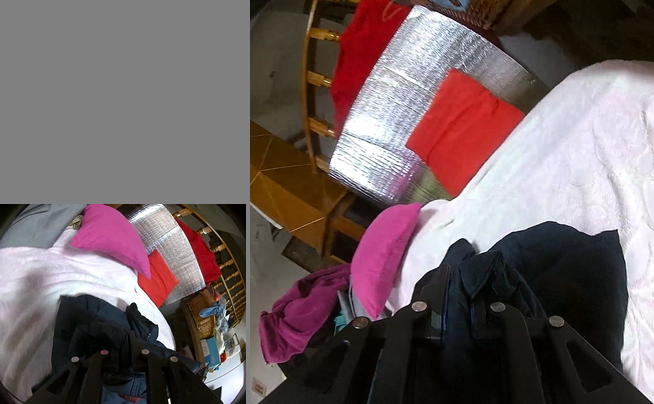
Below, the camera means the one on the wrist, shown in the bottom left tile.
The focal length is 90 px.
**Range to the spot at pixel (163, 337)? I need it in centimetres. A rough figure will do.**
The spot at pixel (163, 337) appears at a camera distance of 53 cm.

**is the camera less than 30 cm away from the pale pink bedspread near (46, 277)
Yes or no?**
Yes

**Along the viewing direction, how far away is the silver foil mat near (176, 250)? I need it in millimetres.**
From the lens, the silver foil mat near (176, 250) is about 607 mm away.

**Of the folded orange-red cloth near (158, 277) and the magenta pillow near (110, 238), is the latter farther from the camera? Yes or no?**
No

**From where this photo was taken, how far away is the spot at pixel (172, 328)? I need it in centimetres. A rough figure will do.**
The spot at pixel (172, 328) appears at a camera distance of 111 cm.

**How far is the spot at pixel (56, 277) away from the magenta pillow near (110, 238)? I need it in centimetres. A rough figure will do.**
Going straight from the spot at pixel (56, 277) to the magenta pillow near (110, 238) covers 18 cm.

